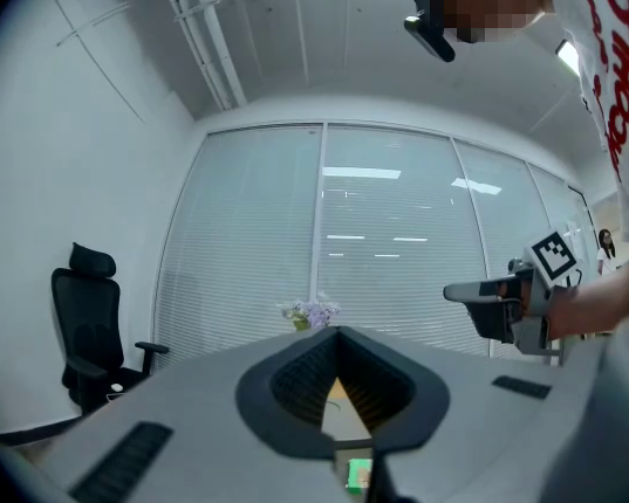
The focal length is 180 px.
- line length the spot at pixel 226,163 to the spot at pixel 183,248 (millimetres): 645
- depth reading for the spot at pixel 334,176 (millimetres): 1006
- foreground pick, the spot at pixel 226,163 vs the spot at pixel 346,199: spot at pixel 346,199
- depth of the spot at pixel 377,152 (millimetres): 1020
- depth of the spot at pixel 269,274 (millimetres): 920
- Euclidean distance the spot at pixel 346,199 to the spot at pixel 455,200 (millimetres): 719
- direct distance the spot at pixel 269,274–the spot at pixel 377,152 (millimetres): 1014
